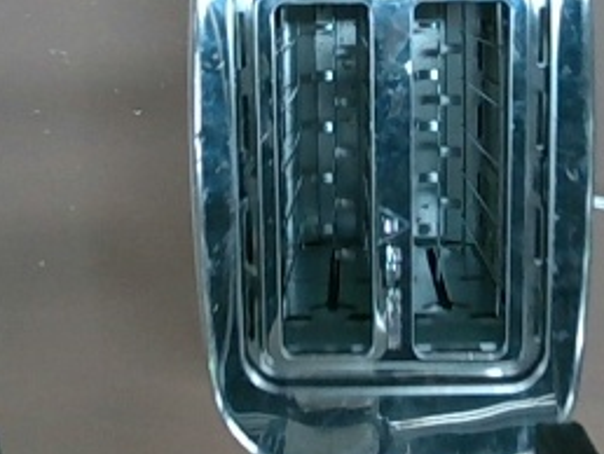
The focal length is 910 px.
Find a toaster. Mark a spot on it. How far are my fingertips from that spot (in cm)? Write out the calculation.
Where the fingertips would meet: at (268, 441), depth: about 16.4 cm
Toaster: at (396, 179), depth: about 34.2 cm
Ahead = object depth - fingertip depth = 34.2 - 16.4 = 17.8 cm
Right of the fingertips: about 3.6 cm
Down from the fingertips: about -3.4 cm
Total distance = sqrt(ahead^2 + right^2 + down^2) = sqrt(17.8^2 + 3.6^2 + (-3.4)^2) = 18.5 cm
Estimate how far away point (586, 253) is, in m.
0.348
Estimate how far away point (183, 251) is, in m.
0.538
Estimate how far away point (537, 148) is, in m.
0.345
